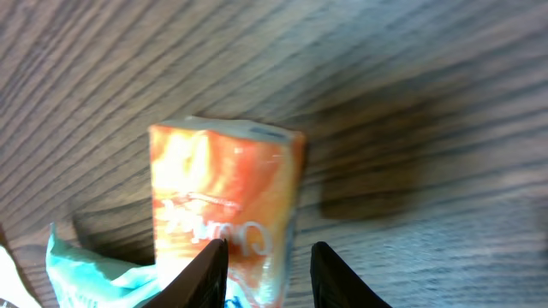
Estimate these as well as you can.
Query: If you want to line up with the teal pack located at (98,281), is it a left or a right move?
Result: Left
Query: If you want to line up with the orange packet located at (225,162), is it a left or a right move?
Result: Left
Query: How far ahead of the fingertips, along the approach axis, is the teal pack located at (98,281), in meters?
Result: Roughly 0.013 m
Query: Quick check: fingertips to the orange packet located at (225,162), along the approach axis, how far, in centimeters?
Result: Roughly 0.6 cm
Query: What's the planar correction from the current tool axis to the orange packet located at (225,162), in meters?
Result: 0.014 m left; 0.033 m up
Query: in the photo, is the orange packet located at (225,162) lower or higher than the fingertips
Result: Higher
